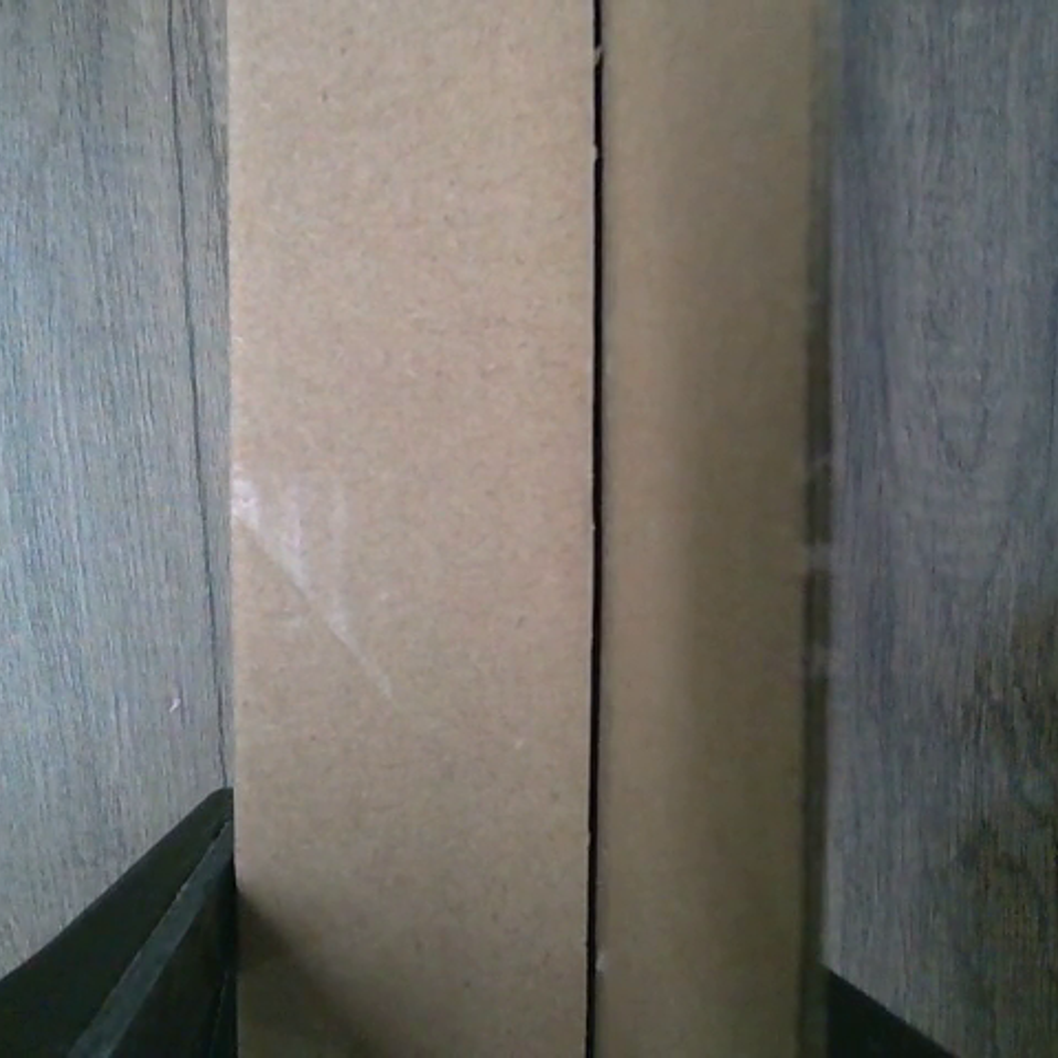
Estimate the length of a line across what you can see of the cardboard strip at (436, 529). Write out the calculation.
Real size ≈ 2.9 cm
Edge pixels: (234, 529), (591, 529)
Apparent size = 591 − 234 = 357 px
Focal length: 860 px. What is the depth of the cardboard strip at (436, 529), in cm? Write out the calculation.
Depth = focal length × real size / apparent size = 860 × 2.9 / 357 = 7.0 cm
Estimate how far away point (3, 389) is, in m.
0.198
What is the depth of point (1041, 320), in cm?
22.5
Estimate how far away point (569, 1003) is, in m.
0.072
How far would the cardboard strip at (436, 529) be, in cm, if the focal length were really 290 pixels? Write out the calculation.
Depth = focal length × real size / apparent size = 290 × 2.9 / 357 = 2.4 cm
